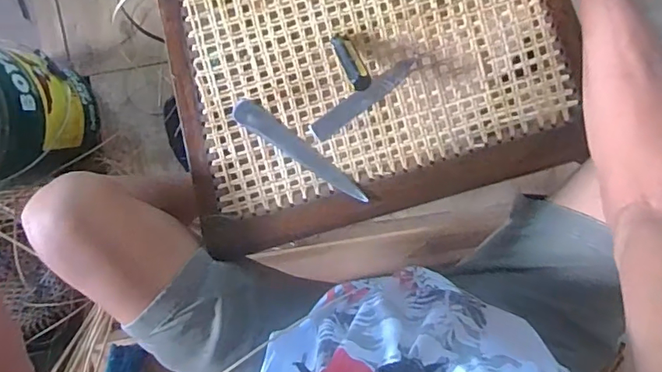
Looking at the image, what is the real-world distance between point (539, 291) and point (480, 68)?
0.258 m

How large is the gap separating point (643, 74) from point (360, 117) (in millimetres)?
274

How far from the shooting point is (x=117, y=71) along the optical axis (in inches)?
39.44

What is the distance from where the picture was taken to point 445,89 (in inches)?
21.73

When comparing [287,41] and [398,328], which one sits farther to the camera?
[287,41]

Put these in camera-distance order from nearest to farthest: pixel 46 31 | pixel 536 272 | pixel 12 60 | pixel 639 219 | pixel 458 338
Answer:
pixel 639 219, pixel 458 338, pixel 536 272, pixel 12 60, pixel 46 31

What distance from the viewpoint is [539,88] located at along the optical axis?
54.5cm

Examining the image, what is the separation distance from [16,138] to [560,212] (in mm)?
807

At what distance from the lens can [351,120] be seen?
0.561 metres

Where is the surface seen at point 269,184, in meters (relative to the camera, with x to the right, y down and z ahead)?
(-0.072, -0.002, 0.571)

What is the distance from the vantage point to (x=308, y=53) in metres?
0.559

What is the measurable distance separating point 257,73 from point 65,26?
0.679 m

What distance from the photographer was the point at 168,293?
536 millimetres

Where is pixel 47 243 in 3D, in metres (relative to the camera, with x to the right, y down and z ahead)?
(-0.294, 0.060, 0.506)

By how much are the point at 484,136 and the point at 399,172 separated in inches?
4.07

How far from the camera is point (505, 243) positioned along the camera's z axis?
1.907 ft

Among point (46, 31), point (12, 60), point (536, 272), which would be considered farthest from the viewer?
point (46, 31)

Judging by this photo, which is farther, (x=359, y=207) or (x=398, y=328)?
(x=359, y=207)

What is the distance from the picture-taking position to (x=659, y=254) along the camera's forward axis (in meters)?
0.335

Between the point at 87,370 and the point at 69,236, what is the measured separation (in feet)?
1.075

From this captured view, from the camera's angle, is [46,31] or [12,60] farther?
[46,31]

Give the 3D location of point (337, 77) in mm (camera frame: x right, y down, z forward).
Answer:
(8, -124, 559)

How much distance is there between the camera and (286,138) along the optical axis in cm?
56.6
